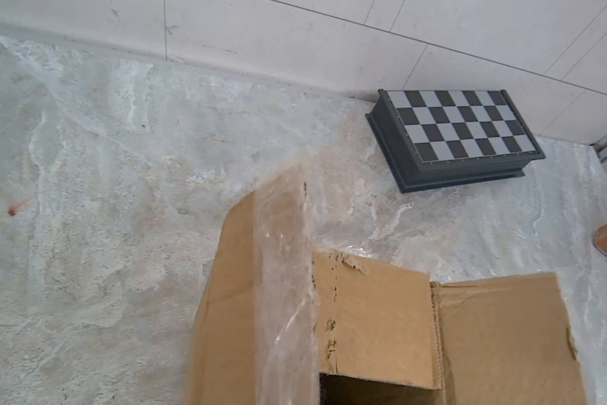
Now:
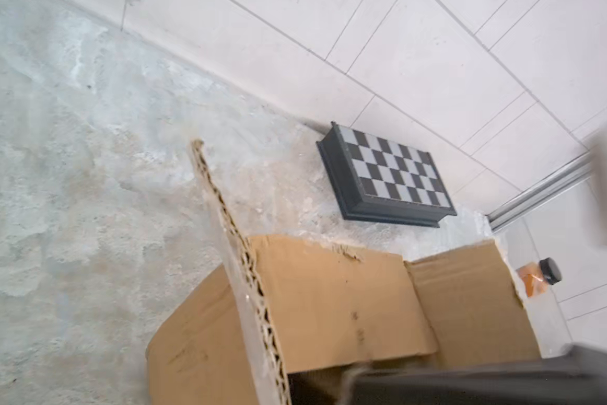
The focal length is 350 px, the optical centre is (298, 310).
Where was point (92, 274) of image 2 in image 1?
[162, 298]
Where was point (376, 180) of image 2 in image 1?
[436, 141]
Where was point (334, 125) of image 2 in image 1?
[382, 92]
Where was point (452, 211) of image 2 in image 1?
[538, 154]
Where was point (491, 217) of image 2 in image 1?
[599, 146]
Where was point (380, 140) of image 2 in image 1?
[438, 94]
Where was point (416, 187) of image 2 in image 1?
[487, 137]
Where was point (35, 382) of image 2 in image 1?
[129, 397]
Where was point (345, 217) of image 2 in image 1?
[403, 190]
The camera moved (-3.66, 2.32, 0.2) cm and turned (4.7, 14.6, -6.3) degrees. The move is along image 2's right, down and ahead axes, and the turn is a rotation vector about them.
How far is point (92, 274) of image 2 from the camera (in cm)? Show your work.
In image 1: (162, 298)
Lens distortion: small
With the camera's turn undone = (162, 298) rotated by (-4.7, -14.6, 6.3) degrees = (47, 305)
Shift in x = 47 - 92 = -45 px
Pixels from centre = 47 - 298 = -251 px
Depth = (focal length * move right - pixels from centre * move ahead) / shift = (350 * (-3.66) - (-251) * 0.2) / (-45) = (-1281 - (-50.2)) / (-45) = -1230.8 / (-45) = 27.4 cm
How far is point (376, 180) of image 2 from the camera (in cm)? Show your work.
In image 1: (436, 141)
Lens distortion: small, but non-square pixels can throw off triangulation
Depth by eye ≈ 50.2 cm
